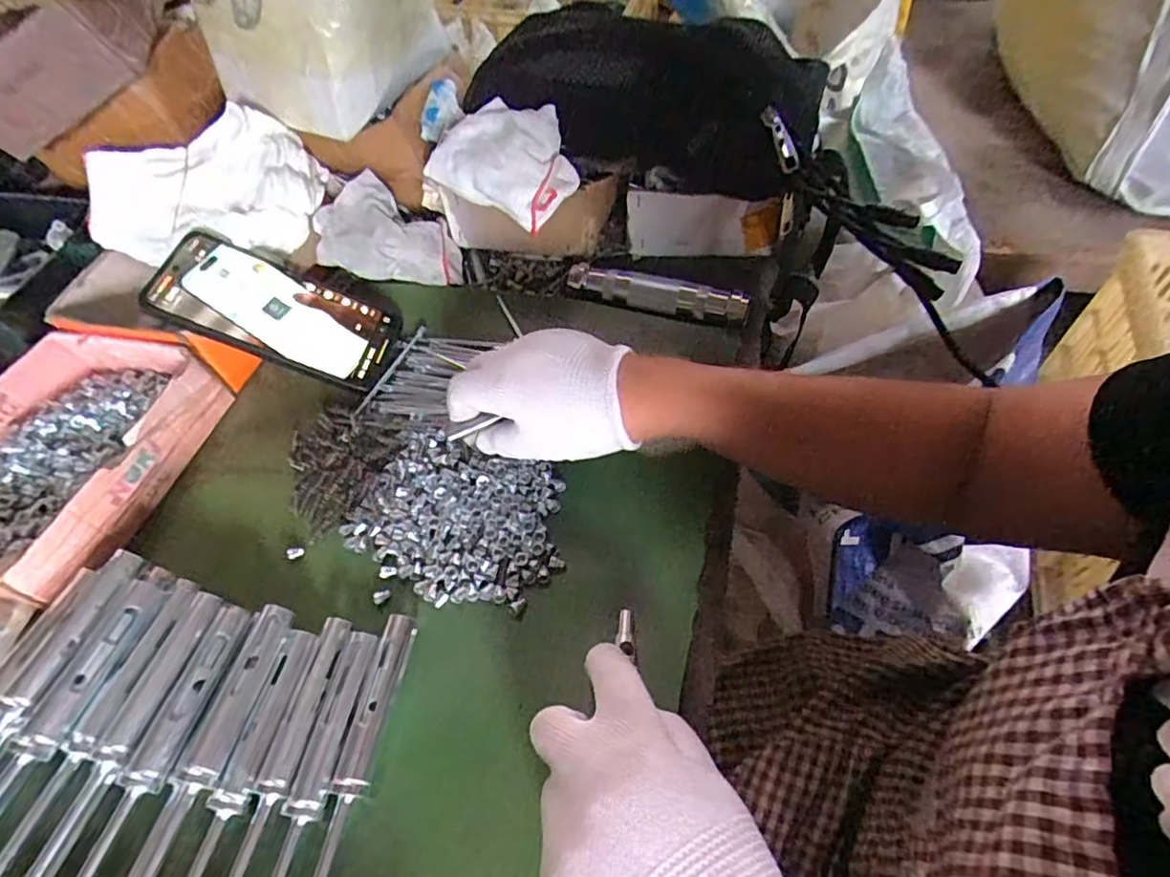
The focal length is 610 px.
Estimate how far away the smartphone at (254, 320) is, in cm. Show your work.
Edge pixels: (162, 264), (396, 352)
Real span parallel to the image plane ≈ 18.1 cm
Apparent span = √((396 − 162)² + (352 − 264)²) = 250 px
Depth = focal length × real span ÷ apparent span = 610 × 18.1 ÷ 250 = 44.2 cm
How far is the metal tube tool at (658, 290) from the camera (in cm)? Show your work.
Edge pixels: (567, 276), (747, 313)
Real span parallel to the image plane ≈ 14.2 cm
Apparent span = √((747 − 567)² + (313 − 276)²) = 184 px
Depth = focal length × real span ÷ apparent span = 610 × 14.2 ÷ 184 = 47.1 cm
